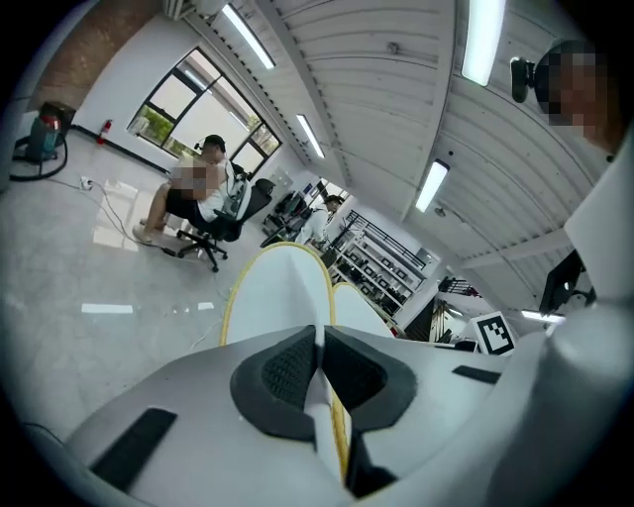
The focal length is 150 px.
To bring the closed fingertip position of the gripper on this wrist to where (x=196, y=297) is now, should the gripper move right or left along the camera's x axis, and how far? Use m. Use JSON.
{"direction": "left", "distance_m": 1.075}

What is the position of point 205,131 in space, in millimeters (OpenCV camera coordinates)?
(-2782, -3023, 2538)

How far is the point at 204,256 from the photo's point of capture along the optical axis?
1.562 meters

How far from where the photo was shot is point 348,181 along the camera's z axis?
4.304 m

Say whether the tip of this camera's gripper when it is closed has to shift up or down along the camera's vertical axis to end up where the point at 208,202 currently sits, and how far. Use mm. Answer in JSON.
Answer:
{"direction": "up", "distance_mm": 521}

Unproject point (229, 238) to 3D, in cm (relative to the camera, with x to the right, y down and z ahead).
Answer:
(-98.4, -17.0, 150.9)

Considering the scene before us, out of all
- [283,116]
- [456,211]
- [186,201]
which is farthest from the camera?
[283,116]

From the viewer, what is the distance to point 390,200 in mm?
3633

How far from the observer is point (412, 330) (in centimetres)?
511.3

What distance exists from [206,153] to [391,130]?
7.973 feet

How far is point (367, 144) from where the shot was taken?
2.408 meters

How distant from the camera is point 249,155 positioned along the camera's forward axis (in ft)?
12.234

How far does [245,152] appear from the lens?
360.0cm

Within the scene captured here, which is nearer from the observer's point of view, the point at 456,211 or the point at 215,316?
the point at 215,316

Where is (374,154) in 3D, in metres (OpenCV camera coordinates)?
(1.113, -1.948, 2.542)

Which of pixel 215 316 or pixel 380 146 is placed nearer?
pixel 215 316

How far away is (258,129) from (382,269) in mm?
5128

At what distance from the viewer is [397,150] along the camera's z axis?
6.622ft

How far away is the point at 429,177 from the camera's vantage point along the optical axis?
1.600 meters

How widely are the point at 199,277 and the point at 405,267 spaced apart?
393.9 cm

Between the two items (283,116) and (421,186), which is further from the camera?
(283,116)

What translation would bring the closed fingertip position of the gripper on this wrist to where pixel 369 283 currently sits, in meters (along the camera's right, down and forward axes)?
(1.267, 0.697, 3.448)

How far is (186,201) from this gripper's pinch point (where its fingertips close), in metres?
1.621

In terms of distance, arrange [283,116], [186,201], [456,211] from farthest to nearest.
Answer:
[283,116] > [456,211] > [186,201]

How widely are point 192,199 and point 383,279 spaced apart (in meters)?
3.758

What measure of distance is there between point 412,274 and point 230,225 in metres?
3.827

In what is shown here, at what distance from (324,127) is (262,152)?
7.867ft
